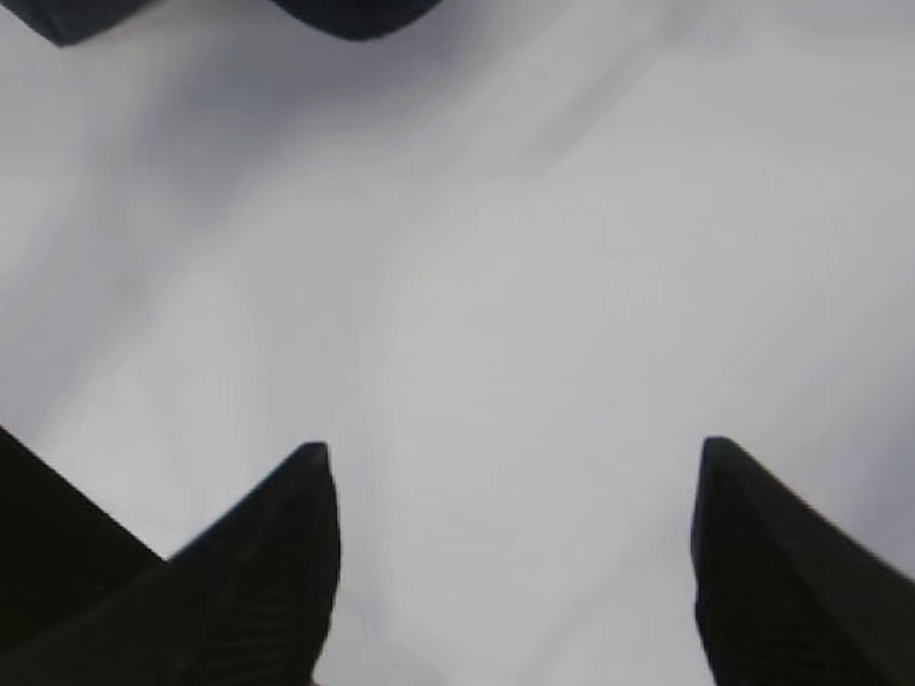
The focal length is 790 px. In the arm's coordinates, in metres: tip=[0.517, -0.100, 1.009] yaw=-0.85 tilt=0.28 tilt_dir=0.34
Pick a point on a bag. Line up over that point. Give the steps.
Bag: at (70, 7)
Where the gripper would land: (445, 301)
Gap right in the picture ≈ -0.128 m
Gap up in the picture ≈ 0.110 m
Picture right, in the arm's axes = (cos(yaw), sin(yaw)) = (cos(-0.85), sin(-0.85)) = (0.660, -0.751)
Picture up, in the arm's axes = (-sin(yaw), cos(yaw)) = (0.751, 0.660)
Move = gap right × picture right + gap up × picture up = -0.128 × (0.660, -0.751) + 0.110 × (0.751, 0.660) = (-0.002, 0.169) m
Goal = tip + move = (0.517, -0.100) + (-0.002, 0.169) = (0.515, 0.069) m
Distance to move = √((-0.002)² + 0.169²) = 0.169 m
Lined up before moving (within 0.02 m)? 0.169 ≥ 0.02, so no
